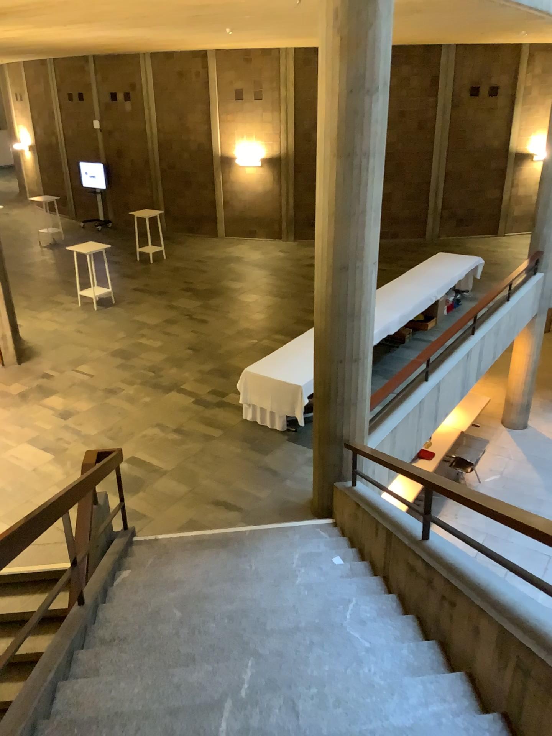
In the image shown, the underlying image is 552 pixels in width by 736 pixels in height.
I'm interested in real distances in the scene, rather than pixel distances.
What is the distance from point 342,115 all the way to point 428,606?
3.38m

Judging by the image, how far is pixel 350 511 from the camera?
4.84 m

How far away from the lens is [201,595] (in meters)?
4.06

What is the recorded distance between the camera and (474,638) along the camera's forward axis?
2.72 meters

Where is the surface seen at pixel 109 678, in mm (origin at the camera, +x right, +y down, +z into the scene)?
(-799, 1537, 2957)

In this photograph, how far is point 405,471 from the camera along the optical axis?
342cm

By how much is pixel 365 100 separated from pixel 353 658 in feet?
12.1

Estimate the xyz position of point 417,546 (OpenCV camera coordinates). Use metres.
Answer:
(0.81, 1.07, 3.51)

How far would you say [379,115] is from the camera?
4.61 metres

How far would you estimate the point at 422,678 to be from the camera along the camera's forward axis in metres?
2.84

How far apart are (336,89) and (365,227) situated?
1019 mm

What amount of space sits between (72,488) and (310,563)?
203cm

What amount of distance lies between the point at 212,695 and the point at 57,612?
1192 millimetres

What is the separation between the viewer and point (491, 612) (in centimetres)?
259

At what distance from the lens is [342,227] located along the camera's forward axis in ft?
15.7

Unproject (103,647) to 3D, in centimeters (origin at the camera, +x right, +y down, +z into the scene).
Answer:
(-93, 156, 332)

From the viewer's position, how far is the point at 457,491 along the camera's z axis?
288 cm
